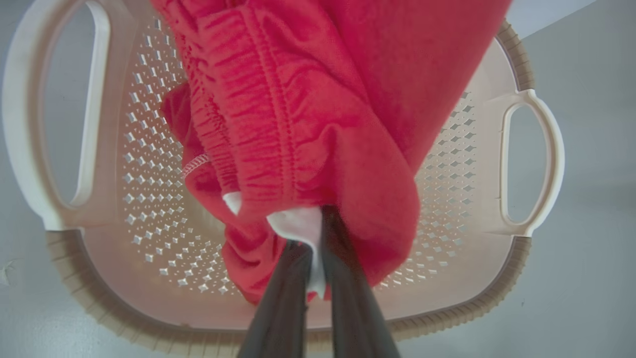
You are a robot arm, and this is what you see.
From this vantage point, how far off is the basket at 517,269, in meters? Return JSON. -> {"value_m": 0.157}
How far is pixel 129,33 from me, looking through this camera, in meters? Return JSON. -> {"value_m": 0.145}
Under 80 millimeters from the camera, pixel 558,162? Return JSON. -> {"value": false}
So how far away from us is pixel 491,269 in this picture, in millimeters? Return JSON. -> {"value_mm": 169}
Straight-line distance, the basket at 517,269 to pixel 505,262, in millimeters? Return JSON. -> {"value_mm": 9}
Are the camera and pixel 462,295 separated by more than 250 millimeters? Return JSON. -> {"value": false}
